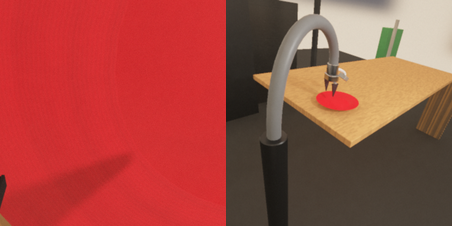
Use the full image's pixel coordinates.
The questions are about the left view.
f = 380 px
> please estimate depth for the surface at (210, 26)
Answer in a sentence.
Relative to the camera, the surface at (210, 26) sits at a depth of 4.2 inches.
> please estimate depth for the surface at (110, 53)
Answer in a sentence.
Relative to the camera, the surface at (110, 53) sits at a depth of 4.3 inches.
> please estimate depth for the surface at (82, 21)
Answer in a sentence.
Relative to the camera, the surface at (82, 21) sits at a depth of 3.9 inches.
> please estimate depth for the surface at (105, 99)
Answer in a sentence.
Relative to the camera, the surface at (105, 99) sits at a depth of 4.6 inches.
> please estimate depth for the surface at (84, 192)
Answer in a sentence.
Relative to the camera, the surface at (84, 192) sits at a depth of 5.1 inches.
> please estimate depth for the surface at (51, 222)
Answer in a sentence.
Relative to the camera, the surface at (51, 222) sits at a depth of 5.1 inches.
